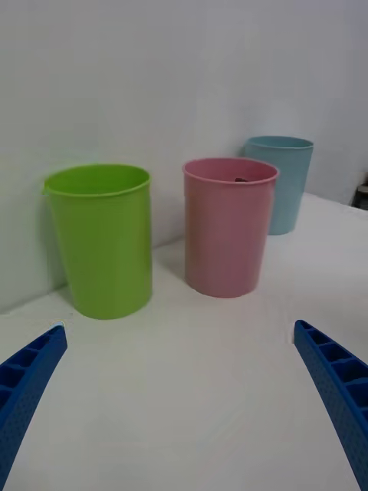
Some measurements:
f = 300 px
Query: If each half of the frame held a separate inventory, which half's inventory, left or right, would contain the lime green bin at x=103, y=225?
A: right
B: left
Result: B: left
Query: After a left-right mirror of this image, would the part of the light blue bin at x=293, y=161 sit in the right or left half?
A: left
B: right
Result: A: left
